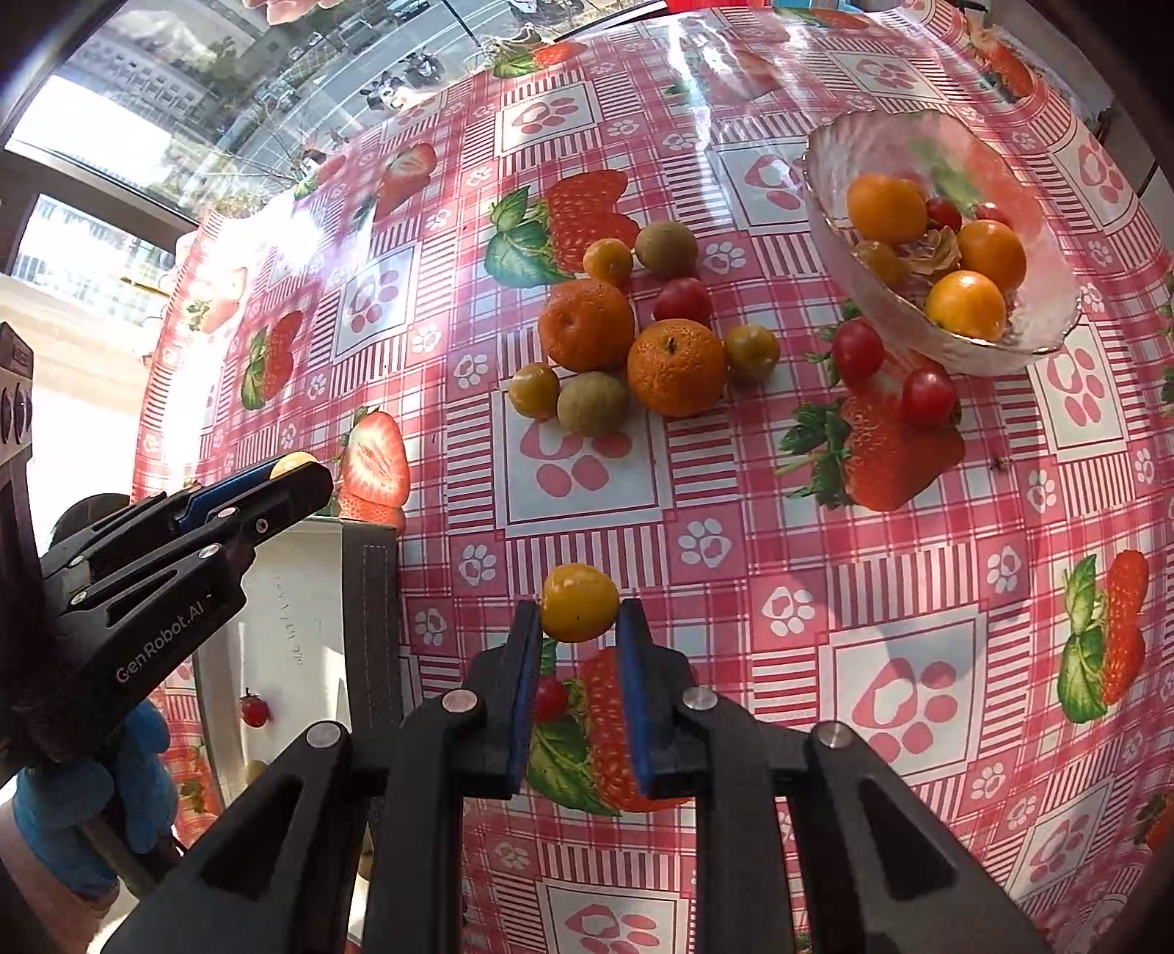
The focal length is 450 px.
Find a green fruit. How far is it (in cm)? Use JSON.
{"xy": [593, 402], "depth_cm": 16.4}
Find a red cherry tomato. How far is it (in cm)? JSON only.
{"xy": [858, 349], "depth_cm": 13.6}
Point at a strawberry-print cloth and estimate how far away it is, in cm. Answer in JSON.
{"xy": [923, 624], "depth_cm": 12.9}
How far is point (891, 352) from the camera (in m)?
0.145
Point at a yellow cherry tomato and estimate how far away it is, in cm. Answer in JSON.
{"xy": [580, 601], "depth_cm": 11.5}
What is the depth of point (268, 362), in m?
0.293
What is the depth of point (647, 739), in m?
0.069
